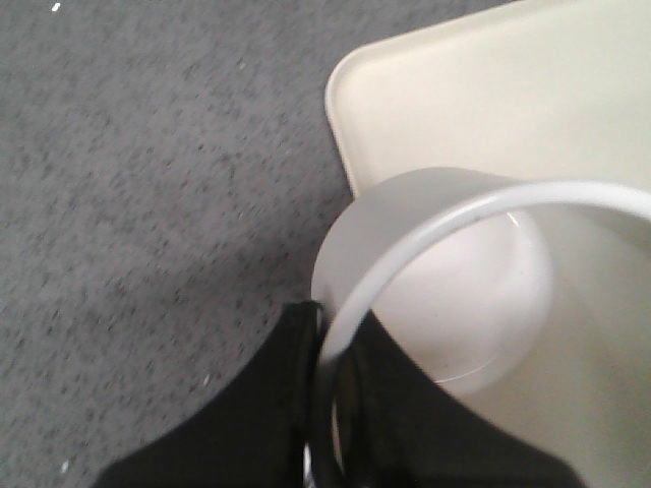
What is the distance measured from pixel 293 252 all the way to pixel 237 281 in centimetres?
3.7

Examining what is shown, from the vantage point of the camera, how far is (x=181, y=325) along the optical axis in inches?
11.37

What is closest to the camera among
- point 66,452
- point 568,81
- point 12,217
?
point 66,452

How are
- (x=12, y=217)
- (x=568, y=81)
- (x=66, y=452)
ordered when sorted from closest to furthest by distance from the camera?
(x=66, y=452), (x=12, y=217), (x=568, y=81)

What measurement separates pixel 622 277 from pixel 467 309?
0.166ft

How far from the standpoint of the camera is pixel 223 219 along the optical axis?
30.3 cm

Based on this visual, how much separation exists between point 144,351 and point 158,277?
0.042 meters

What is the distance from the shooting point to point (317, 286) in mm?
165

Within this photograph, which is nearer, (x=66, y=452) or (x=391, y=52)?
(x=66, y=452)

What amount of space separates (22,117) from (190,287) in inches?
6.05

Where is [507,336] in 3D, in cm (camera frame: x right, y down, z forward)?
(6.6, 4.2, 18.3)

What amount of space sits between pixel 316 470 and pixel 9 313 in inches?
10.29

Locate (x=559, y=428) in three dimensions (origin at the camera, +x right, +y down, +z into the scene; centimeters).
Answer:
(7.7, 6.9, 16.6)

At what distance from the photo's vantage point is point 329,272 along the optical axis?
137 millimetres

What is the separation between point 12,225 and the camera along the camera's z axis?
30.0 centimetres

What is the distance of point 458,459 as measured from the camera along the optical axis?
6.2 centimetres

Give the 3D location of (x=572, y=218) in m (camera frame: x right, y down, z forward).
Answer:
(0.078, -0.001, 0.160)

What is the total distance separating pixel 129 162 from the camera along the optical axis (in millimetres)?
311

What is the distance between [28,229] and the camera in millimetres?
300

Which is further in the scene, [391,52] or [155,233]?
[391,52]

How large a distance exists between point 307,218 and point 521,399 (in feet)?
0.538

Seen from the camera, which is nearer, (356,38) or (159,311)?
(159,311)

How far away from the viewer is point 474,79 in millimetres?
324
